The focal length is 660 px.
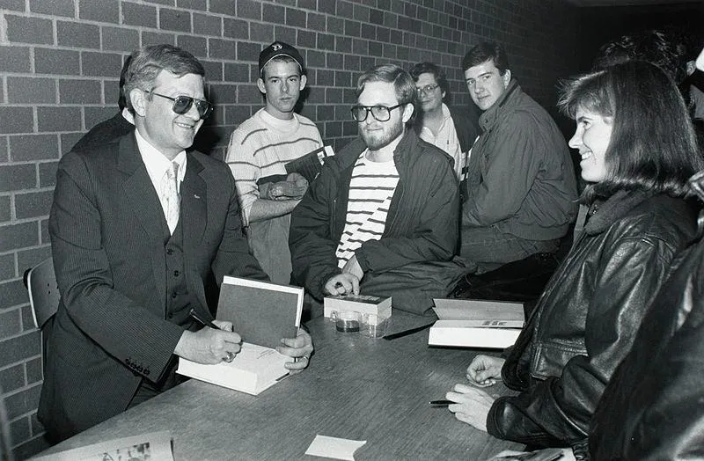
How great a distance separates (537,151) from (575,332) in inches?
86.4

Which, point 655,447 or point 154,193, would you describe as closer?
point 655,447

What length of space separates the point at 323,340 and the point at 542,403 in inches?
34.3

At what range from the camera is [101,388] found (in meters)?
2.12

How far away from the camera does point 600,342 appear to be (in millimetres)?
1482

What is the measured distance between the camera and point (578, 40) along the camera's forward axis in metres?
10.4

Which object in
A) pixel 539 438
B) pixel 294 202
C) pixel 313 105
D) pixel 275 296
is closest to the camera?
pixel 539 438

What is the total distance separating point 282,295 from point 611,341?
3.05 ft

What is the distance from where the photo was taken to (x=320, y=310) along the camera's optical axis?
350 centimetres

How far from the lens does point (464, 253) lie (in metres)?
3.73

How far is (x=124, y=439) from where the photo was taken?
1466 mm

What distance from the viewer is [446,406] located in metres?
1.77

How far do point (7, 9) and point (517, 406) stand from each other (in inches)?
97.7

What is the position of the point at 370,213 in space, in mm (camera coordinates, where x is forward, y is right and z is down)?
(3062, 84, -80)

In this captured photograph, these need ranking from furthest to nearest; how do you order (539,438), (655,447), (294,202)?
1. (294,202)
2. (539,438)
3. (655,447)

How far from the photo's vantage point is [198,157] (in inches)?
98.0

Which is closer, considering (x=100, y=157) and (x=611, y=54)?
(x=100, y=157)

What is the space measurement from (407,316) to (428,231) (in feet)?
1.86

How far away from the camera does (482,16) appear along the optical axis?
7270 millimetres

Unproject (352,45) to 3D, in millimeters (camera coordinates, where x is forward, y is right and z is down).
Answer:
(5152, 3, -1455)

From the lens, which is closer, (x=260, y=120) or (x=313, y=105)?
(x=260, y=120)

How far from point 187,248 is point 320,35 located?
2932mm

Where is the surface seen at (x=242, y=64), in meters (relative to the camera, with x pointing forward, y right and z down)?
(4.06, -0.68, -1.03)
